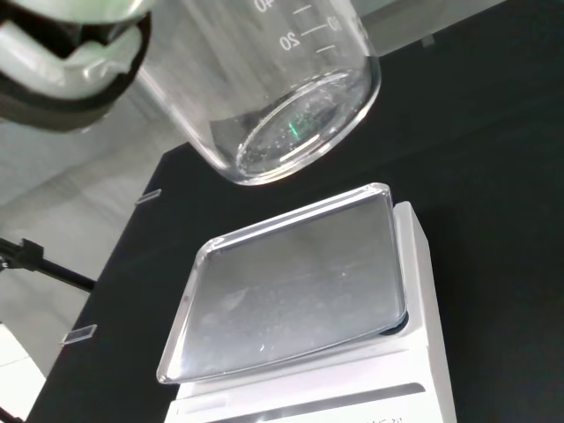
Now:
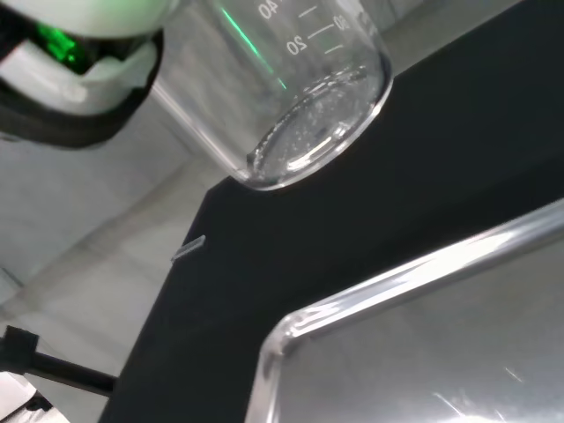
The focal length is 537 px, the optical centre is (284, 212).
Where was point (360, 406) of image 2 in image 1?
[238, 274]
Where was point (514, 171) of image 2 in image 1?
[349, 174]
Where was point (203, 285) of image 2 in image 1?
[159, 224]
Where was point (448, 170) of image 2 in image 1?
[319, 168]
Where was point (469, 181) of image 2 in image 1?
[327, 177]
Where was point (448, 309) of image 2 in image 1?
[279, 238]
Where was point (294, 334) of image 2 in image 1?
[212, 248]
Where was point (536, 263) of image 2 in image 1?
[315, 222]
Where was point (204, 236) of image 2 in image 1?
[160, 189]
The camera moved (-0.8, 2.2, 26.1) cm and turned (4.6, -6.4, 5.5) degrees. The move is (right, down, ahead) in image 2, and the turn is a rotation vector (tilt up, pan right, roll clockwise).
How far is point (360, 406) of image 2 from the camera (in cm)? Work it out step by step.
Same point in image 1: (238, 274)
Lens distortion: small
Without the rotation = (238, 274) rotated by (-4.6, 6.4, -5.5) degrees = (306, 319)
Shift in y = 319 - 406 = -87 px
Pixels from centre = 319 - 212 = 107 px
Depth = (focal length × move down - pixels from centre × move ahead) / shift = (537 × 2.2 - 107 × 26.1) / (-87) = (1181.4 - 2792.7) / (-87) = -1611.3 / (-87) = 18.5 cm
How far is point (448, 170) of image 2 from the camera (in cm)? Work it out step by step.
Same point in image 1: (319, 168)
Lens distortion: small
Without the rotation = (319, 168) rotated by (-4.6, 6.4, -5.5) degrees = (377, 205)
Shift in x = 377 - 448 = -71 px
Pixels from centre = 377 - 284 = 93 px
Depth = (focal length × move right - pixels from centre × move ahead) / shift = (537 × (-0.8) - 93 × 26.1) / (-71) = (-429.6 - 2427.3) / (-71) = -2856.9 / (-71) = 40.2 cm
